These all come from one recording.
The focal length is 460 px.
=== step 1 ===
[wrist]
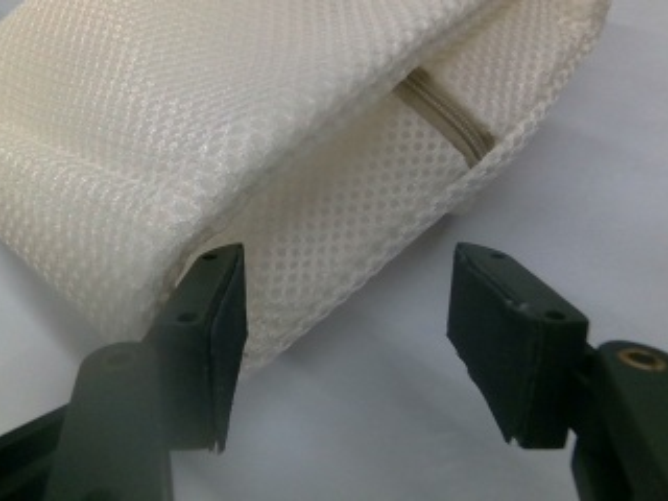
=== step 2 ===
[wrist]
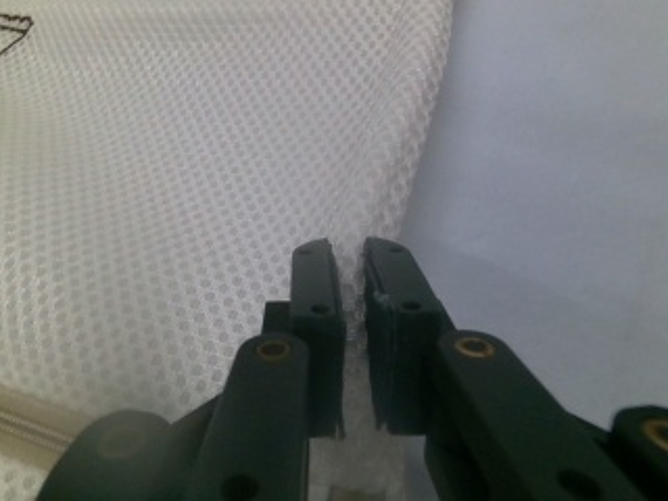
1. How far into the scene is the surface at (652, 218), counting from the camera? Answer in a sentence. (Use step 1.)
It's 16.7 centimetres away.
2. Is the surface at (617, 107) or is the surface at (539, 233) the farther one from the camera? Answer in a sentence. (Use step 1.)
The surface at (617, 107) sits farther back.
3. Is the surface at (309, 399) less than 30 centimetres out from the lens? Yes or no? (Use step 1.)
Yes.
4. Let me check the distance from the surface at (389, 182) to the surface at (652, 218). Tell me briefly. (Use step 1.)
Roughly 10.6 centimetres.
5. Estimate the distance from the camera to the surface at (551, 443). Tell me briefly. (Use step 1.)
Somewhere near 7.6 centimetres.
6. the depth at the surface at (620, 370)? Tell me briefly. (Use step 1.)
Close to 6.6 centimetres.
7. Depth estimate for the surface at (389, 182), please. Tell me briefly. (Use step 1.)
Looks like 12.8 centimetres.
